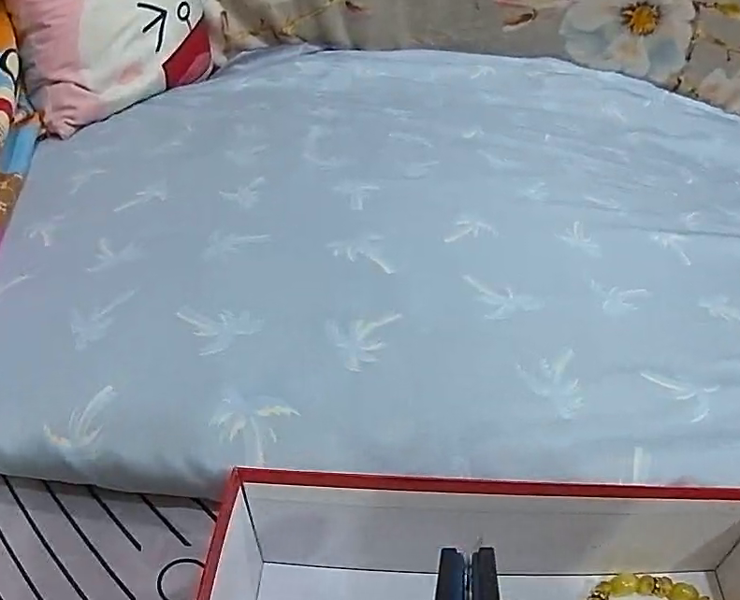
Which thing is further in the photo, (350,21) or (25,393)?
(350,21)

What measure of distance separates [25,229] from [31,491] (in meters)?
0.249

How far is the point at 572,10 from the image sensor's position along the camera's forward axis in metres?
0.817

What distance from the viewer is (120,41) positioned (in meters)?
0.638

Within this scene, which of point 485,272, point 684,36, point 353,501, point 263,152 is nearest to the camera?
point 353,501

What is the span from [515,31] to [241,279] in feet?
2.411

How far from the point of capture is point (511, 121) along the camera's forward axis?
0.674 m

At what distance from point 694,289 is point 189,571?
38.2 cm

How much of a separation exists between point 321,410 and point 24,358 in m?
0.182

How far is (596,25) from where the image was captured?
0.827m

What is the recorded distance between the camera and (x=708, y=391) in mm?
287

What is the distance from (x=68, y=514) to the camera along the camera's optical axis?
0.812 ft

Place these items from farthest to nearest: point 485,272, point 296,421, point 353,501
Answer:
point 485,272, point 296,421, point 353,501

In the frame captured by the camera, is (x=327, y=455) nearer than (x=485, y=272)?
Yes

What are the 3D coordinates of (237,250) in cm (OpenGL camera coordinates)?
(-9.0, 3.6, -38.3)

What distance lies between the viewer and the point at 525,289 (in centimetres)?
36.2

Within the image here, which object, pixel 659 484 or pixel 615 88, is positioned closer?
pixel 659 484

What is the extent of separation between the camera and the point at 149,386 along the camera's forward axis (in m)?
0.274

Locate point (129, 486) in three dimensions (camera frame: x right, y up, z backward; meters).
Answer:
(-0.117, -0.082, -0.246)

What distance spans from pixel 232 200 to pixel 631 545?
0.371m

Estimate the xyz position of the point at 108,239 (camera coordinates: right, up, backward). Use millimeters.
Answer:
(-194, 52, -397)

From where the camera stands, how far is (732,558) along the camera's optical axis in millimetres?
208

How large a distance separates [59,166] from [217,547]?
498 mm
